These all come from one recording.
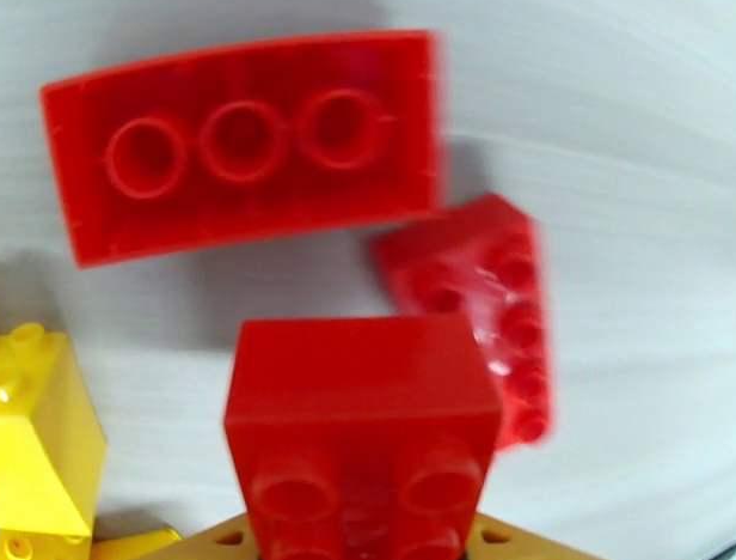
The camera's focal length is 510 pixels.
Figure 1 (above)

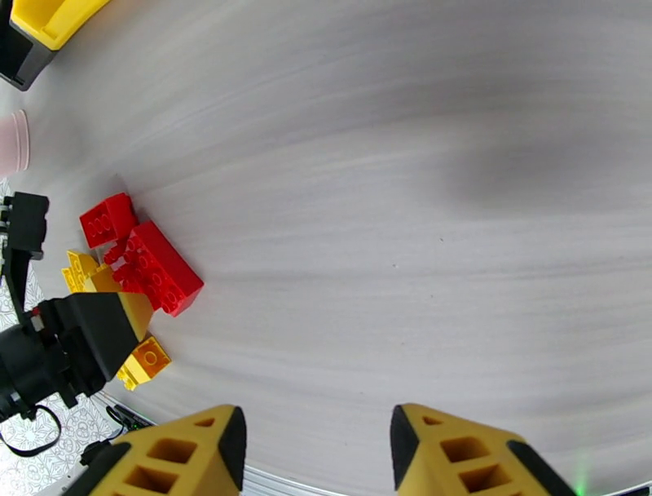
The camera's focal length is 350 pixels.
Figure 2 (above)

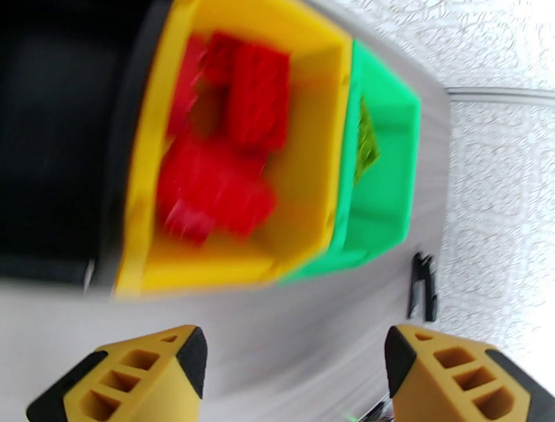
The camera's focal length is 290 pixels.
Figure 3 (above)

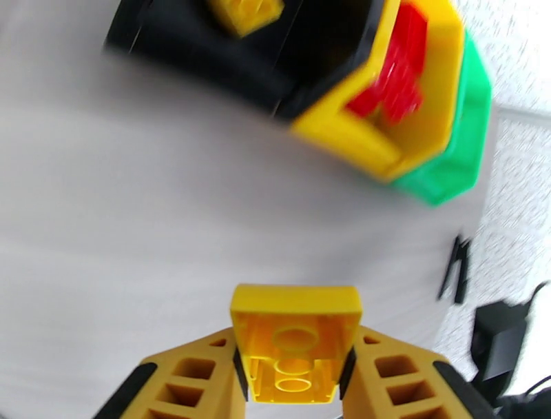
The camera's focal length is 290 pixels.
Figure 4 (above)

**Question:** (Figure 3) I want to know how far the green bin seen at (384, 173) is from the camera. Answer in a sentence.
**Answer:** Measured from the camera, the green bin seen at (384, 173) is 27.5 cm away.

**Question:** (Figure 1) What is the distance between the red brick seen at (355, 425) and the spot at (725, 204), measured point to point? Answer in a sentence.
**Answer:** Between the red brick seen at (355, 425) and the spot at (725, 204), the distance is 15.1 cm.

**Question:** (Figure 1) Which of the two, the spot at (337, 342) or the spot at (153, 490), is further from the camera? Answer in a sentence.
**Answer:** Of the spot at (337, 342) and the spot at (153, 490), the one farther from the camera is the spot at (153, 490).

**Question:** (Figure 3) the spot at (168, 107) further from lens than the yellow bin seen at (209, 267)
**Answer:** No.

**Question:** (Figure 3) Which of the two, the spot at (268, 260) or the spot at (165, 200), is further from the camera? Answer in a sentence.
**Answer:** Of the spot at (268, 260) and the spot at (165, 200), the more remote from the camera is the spot at (268, 260).

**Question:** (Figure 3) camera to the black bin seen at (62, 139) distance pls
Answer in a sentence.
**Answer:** The black bin seen at (62, 139) is at a depth of 12.6 cm.

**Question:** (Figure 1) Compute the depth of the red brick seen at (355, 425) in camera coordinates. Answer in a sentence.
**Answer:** From the lens, the red brick seen at (355, 425) is about 5.2 cm away.

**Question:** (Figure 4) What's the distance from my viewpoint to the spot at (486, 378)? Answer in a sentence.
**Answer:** The spot at (486, 378) has a depth from the camera of 12.2 cm.

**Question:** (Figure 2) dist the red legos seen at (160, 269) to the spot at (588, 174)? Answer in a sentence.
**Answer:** The vector from the red legos seen at (160, 269) to the spot at (588, 174) has a length of 24.9 cm.

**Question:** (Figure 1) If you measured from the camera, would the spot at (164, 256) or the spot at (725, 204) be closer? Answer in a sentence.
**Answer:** Comparing the spot at (164, 256) and the spot at (725, 204), the smaller distance from the camera belongs to the spot at (164, 256).

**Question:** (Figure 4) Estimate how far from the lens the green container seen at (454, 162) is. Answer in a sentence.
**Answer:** Measured from the camera, the green container seen at (454, 162) is 30.5 cm away.

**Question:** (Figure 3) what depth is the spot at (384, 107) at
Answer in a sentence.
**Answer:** From where the picture was taken, the spot at (384, 107) is about 26.4 cm away.

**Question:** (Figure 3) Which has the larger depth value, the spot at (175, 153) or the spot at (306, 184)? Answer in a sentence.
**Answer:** Of the pair the spot at (175, 153) and the spot at (306, 184), the one farther out is the spot at (306, 184).

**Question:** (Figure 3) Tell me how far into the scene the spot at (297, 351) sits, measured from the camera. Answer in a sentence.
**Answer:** In camera coordinates, the spot at (297, 351) has a depth of 30.0 cm.

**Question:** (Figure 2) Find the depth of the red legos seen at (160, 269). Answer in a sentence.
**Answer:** From the lens, the red legos seen at (160, 269) is about 21.3 cm away.

